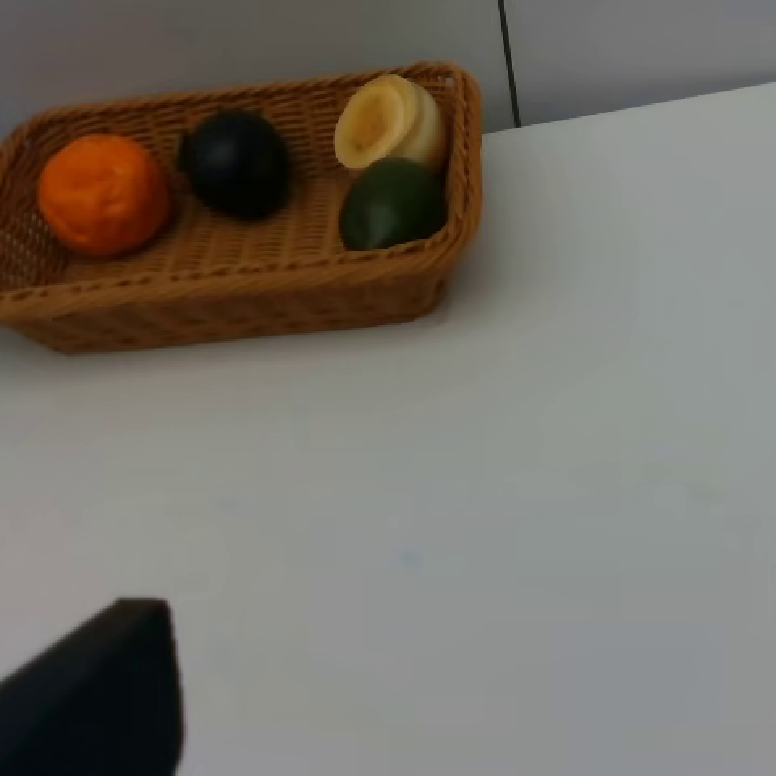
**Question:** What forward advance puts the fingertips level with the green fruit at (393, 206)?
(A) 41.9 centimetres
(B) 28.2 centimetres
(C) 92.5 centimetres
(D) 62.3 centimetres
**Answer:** (A) 41.9 centimetres

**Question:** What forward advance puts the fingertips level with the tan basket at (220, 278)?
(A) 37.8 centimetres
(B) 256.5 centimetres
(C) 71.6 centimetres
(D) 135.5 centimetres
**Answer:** (A) 37.8 centimetres

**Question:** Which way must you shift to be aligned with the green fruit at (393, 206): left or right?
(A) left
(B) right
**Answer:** (A) left

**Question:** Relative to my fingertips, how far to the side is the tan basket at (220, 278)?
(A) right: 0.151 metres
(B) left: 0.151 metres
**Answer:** (B) left: 0.151 metres

